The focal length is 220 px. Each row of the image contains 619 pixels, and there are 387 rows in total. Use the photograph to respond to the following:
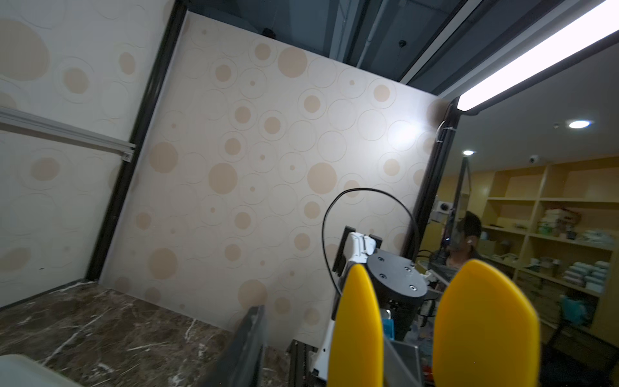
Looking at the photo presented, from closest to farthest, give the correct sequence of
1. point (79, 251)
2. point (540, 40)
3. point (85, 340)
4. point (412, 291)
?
point (412, 291)
point (540, 40)
point (85, 340)
point (79, 251)

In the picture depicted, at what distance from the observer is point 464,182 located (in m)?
0.59

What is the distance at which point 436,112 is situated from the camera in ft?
2.53

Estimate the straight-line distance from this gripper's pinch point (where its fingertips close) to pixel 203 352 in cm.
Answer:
66.5

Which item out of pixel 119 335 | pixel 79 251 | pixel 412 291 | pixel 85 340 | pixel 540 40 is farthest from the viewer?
pixel 79 251

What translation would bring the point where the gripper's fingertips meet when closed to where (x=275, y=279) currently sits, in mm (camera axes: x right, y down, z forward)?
(-113, 236, 673)

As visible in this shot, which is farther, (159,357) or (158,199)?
(158,199)

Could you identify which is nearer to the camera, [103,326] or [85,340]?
[85,340]

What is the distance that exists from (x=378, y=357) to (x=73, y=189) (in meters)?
0.89

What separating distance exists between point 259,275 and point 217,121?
1.755ft

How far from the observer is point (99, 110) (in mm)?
616

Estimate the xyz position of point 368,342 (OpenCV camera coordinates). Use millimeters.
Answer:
(20, 44, 68)

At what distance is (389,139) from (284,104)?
390mm

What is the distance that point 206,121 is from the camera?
0.77 m

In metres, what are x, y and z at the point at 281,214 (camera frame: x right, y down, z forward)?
(-0.092, 0.072, 0.769)

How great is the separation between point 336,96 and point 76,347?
3.093 feet

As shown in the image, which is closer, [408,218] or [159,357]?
[159,357]

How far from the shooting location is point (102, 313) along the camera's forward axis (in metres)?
0.59

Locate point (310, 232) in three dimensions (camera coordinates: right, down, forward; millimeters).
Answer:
(11, 130, 767)

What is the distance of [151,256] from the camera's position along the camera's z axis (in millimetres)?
772

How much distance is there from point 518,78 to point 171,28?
1020 millimetres

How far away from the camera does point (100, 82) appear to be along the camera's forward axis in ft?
1.95

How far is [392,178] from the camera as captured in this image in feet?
2.52

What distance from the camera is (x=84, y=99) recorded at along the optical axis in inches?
22.46

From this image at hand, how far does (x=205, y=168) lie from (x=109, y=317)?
472mm

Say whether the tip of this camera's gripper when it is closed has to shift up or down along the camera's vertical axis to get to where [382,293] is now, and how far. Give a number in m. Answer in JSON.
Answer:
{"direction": "down", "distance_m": 0.038}

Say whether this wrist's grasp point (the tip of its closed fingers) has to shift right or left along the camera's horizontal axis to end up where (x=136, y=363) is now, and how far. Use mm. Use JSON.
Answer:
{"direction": "left", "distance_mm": 393}
